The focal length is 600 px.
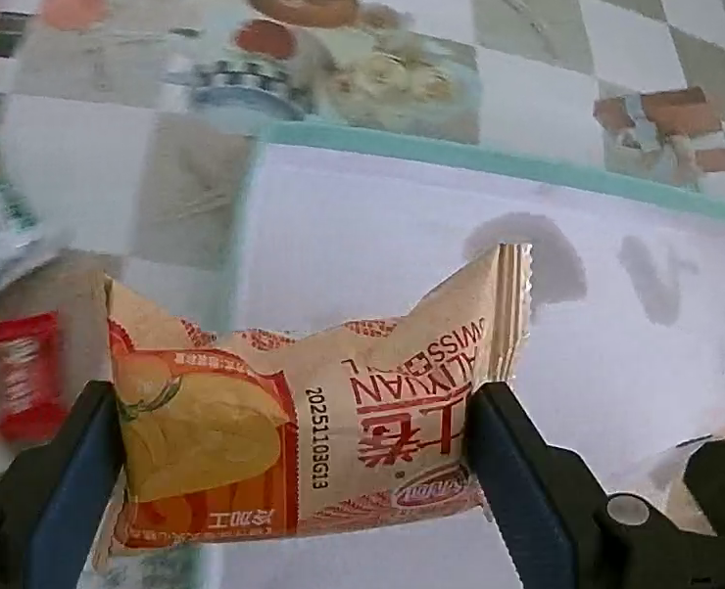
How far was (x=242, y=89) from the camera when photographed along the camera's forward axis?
0.23 metres

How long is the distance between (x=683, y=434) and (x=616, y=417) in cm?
4.1

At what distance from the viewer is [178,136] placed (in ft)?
0.71

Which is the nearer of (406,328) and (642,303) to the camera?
(406,328)

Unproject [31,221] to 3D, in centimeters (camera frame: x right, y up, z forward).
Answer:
(-11.1, 2.3, 18.0)

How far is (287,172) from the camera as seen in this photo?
0.710ft

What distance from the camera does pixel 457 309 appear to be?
0.12 metres

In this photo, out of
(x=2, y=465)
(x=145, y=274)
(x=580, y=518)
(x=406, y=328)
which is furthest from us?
(x=145, y=274)

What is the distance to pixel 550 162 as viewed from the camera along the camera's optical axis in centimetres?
21.8

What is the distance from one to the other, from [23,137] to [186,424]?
0.17 meters

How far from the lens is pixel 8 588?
0.06 m

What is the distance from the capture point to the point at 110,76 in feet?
0.71

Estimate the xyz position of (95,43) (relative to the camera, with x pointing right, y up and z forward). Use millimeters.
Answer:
(-110, 104, 217)

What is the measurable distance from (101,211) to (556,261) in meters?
0.18

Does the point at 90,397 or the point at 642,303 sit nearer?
the point at 90,397

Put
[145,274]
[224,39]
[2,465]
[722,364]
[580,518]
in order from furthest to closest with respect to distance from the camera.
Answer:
1. [722,364]
2. [224,39]
3. [145,274]
4. [2,465]
5. [580,518]

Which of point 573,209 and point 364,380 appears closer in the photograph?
point 364,380

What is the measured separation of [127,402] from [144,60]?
0.17 metres

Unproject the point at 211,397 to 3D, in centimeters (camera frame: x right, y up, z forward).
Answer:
(-2.6, -1.8, 10.1)

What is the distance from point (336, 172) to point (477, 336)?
119 mm

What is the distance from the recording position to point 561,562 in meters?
0.07

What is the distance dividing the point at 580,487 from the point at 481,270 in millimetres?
55

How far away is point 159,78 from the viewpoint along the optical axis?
0.22 m
